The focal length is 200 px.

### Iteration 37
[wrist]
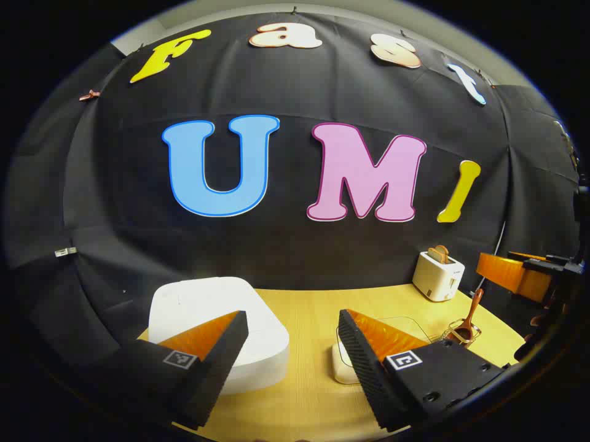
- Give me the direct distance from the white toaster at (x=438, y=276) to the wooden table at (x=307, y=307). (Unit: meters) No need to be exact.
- About 0.48m.

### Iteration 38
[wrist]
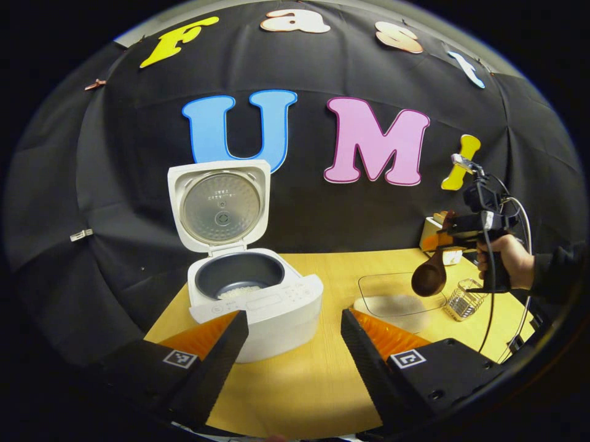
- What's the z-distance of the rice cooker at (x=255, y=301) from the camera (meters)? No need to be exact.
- Around 0.26m.
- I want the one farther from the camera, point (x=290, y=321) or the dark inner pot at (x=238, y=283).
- I think the dark inner pot at (x=238, y=283).
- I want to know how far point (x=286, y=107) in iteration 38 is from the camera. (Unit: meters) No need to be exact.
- The depth is 0.46m.
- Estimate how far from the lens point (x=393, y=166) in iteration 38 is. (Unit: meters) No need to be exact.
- It's 0.56m away.

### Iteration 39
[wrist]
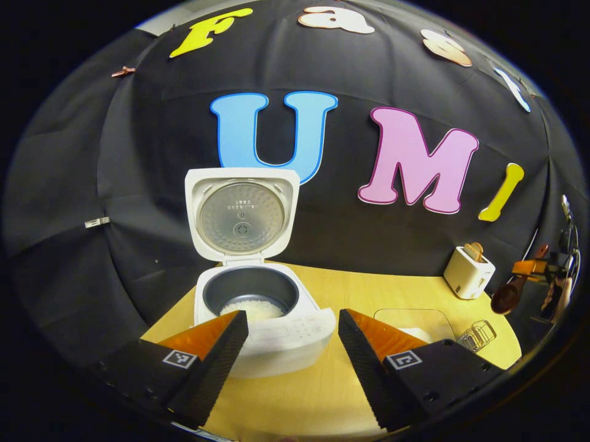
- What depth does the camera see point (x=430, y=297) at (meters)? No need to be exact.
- 0.55m, roughly.
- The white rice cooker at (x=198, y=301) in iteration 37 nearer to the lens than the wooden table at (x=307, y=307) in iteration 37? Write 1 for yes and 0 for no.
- 1
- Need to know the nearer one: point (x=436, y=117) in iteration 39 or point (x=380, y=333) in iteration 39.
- Point (x=380, y=333) in iteration 39 is nearer.

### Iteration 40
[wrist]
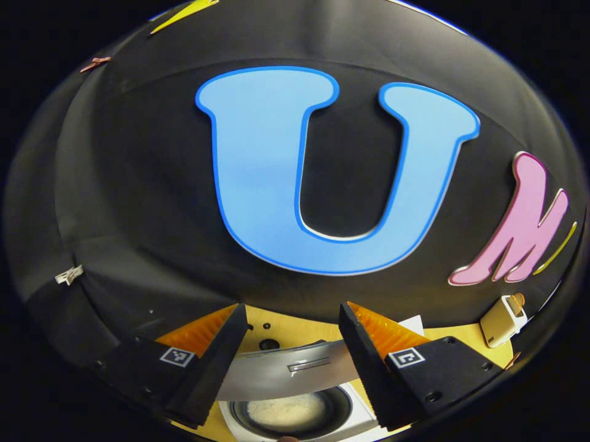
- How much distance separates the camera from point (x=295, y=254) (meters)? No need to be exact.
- Around 0.28m.
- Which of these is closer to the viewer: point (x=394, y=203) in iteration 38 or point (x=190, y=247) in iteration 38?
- Point (x=190, y=247) in iteration 38 is nearer the lens.
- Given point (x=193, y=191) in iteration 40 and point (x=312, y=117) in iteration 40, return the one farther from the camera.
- Point (x=193, y=191) in iteration 40 lies farther out.
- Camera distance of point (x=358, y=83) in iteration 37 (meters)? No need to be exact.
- Close to 0.40m.
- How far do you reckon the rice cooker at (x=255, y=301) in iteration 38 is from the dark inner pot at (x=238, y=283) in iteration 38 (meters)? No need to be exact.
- approx 0.26m
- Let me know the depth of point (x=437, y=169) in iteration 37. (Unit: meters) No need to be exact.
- Around 0.49m.
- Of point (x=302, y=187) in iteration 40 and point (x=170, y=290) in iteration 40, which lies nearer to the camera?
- Point (x=302, y=187) in iteration 40 is in front.
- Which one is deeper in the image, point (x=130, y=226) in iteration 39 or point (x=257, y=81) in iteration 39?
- That would be point (x=130, y=226) in iteration 39.
